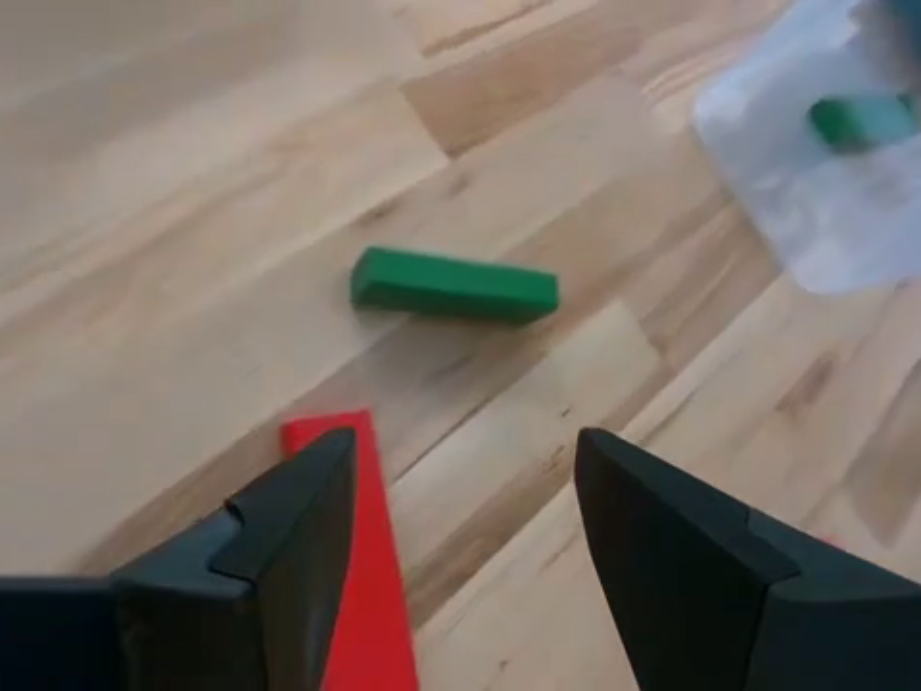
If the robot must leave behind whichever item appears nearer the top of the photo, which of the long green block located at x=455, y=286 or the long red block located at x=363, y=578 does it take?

The long red block

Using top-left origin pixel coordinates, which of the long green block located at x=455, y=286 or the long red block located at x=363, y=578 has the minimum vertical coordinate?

The long green block

